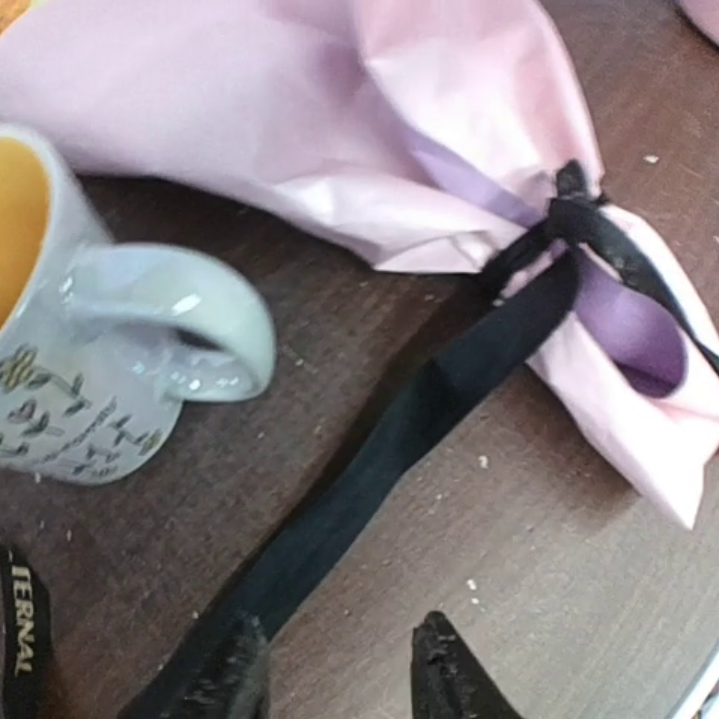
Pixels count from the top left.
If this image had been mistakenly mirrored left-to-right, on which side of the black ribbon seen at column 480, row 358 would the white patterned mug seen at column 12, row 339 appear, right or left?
right
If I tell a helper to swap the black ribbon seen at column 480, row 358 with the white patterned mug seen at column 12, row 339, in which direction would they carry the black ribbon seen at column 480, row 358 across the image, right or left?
left
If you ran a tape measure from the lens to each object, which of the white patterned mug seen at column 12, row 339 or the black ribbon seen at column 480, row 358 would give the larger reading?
the black ribbon
